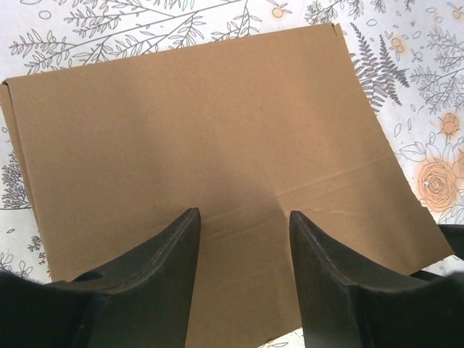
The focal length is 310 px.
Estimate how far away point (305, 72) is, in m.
0.191
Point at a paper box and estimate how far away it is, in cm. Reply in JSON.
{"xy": [229, 128], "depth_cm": 17.2}
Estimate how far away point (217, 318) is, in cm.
15.0
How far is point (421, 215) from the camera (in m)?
0.180
